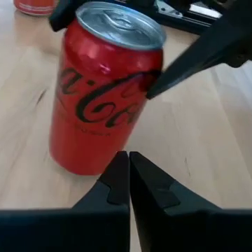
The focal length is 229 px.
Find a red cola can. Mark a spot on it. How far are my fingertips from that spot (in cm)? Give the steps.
Where the fingertips would meet: pixel (127, 164), depth ≈ 10.9 cm
Red cola can: pixel (104, 94), depth ≈ 12.5 cm
Forward = object depth - fingertip depth = 12.5 - 10.9 = 1.6 cm
Right of the fingertips ≈ -1.1 cm
Down from the fingertips ≈ -3.5 cm
Distance = √(forward² + right² + down²) = √(1.6² + (-1.1)² + (-3.5)²) = 4.0 cm
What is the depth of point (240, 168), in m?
0.245
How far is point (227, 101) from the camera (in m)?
0.328
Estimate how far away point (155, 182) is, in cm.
7.4
